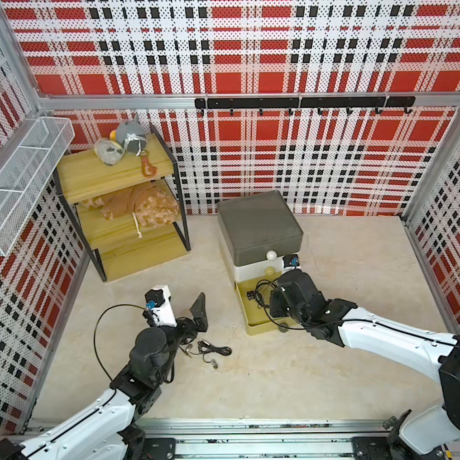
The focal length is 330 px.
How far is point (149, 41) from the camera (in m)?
0.81
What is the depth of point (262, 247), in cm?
89.7
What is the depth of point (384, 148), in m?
1.07
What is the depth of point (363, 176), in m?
1.17
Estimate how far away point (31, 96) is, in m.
0.88
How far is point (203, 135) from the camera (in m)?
1.02
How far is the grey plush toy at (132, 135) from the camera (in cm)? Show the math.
Opposite edges: (123, 121), (142, 149)
Physical span ≈ 9.0 cm
Span in pixels = √((142 - 123)² + (149 - 121)²) = 34 px
Depth = focal length · physical span / span in pixels = 330 · 9.0 / 34 = 87.4 cm
